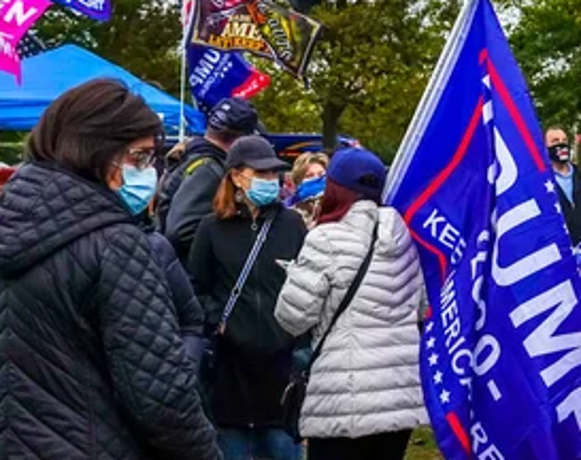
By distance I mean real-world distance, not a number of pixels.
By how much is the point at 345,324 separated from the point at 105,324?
1734 mm

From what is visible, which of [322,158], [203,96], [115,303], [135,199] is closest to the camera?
[115,303]

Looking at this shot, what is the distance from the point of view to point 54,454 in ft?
7.79

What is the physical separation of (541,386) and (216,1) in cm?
743

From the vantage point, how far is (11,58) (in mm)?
9760

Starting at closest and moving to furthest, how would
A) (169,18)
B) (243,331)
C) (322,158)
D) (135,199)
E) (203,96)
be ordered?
1. (135,199)
2. (243,331)
3. (322,158)
4. (203,96)
5. (169,18)

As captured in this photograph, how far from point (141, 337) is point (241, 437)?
8.34 feet

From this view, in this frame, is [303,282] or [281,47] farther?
[281,47]

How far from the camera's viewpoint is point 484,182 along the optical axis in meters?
3.74

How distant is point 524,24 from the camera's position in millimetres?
27736

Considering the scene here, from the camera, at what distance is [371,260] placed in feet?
13.0

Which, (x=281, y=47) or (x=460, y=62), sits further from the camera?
(x=281, y=47)

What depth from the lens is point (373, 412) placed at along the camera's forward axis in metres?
3.90

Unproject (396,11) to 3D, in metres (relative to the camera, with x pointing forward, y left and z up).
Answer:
(27.59, -2.72, 5.59)

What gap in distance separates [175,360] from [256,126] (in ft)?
11.2

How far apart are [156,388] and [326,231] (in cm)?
171

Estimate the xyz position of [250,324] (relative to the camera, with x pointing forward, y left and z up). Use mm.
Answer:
(4619, 173, -401)

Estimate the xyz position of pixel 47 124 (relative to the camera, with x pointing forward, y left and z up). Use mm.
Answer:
(2466, 559, 243)

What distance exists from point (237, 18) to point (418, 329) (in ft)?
22.8

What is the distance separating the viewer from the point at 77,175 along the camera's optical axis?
2424 mm

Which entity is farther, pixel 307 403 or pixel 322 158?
pixel 322 158

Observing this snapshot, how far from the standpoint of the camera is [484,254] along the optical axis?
3722 millimetres

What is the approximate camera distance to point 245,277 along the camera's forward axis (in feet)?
15.1
